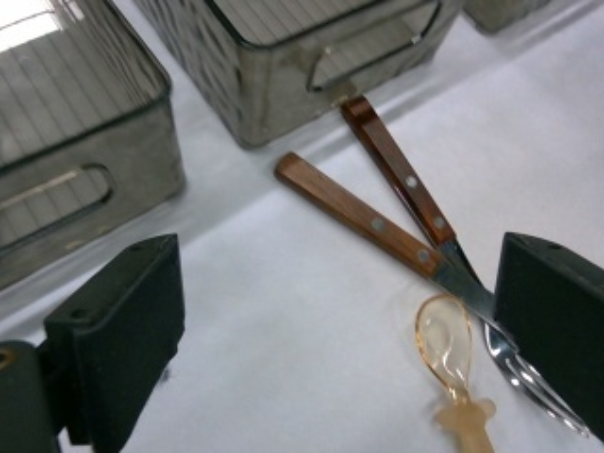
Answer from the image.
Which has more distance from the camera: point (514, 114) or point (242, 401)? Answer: point (514, 114)
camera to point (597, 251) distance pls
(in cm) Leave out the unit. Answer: 23.3
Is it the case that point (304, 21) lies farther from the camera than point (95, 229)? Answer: Yes
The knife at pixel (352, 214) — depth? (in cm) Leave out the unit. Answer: 21.0
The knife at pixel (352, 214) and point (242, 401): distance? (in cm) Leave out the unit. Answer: 10.2
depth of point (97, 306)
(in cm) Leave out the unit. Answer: 6.8
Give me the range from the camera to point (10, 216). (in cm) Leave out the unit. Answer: 19.2
